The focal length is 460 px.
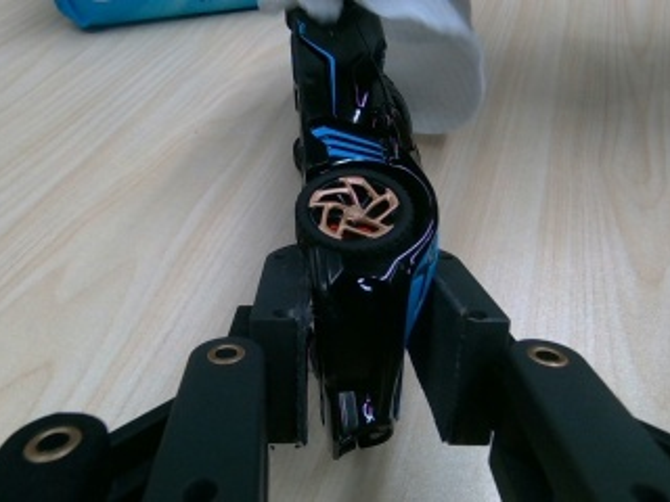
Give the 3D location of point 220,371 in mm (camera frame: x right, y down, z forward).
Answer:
(-17, 17, 65)

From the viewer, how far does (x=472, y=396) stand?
0.08 metres

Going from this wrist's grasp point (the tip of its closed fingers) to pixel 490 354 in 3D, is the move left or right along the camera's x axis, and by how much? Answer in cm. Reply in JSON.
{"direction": "right", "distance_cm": 2.0}

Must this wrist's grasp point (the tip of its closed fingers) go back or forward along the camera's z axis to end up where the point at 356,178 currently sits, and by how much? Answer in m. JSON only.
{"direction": "back", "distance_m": 0.022}

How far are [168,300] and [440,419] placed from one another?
0.326 ft

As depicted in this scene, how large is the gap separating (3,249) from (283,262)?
0.13 metres

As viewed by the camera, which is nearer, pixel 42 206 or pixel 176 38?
pixel 42 206

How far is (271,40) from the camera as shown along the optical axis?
25.3 centimetres

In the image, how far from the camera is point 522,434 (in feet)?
0.22

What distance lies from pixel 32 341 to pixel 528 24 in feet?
0.96

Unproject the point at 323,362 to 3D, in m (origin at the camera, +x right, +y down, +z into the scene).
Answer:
(-0.002, 0.021, 0.086)

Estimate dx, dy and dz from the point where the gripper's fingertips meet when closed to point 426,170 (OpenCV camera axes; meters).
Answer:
(0.032, -0.040, 0.074)

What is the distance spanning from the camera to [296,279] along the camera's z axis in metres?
0.09

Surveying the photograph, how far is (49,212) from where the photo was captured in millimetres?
171

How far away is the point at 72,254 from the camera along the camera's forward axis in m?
0.16

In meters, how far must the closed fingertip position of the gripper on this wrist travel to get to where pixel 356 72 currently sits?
0.05

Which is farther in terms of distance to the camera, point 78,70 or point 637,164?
point 78,70

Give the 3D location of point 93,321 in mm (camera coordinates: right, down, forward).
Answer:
(-77, 22, 142)

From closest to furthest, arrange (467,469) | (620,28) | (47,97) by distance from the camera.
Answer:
(467,469)
(47,97)
(620,28)

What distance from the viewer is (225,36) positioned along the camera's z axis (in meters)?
0.26

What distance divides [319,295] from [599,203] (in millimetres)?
143

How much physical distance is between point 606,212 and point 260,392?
162 millimetres

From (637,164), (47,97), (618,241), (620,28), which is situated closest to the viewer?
(618,241)

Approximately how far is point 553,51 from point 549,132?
74mm

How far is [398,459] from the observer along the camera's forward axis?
11.8cm

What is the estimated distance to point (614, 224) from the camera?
0.558 feet

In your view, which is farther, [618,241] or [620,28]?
[620,28]
